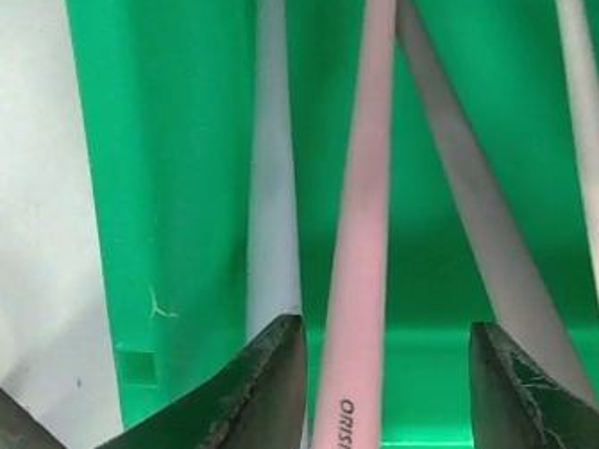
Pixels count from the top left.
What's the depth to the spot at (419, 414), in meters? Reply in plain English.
The depth of the spot at (419, 414) is 0.186 meters.
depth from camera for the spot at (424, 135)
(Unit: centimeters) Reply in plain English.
Measured from the camera, the spot at (424, 135) is 19.6 centimeters away.
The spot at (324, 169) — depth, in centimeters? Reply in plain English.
The range from the camera to the spot at (324, 169) is 20.2 centimeters.
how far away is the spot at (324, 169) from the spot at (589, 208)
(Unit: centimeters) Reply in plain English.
The straight-line distance between the spot at (589, 208) and the spot at (324, 169) is 7.0 centimeters.
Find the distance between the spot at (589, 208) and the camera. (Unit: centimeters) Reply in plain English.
In this image, the depth of the spot at (589, 208) is roughly 15.9 centimeters.
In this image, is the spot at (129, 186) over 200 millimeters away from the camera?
No
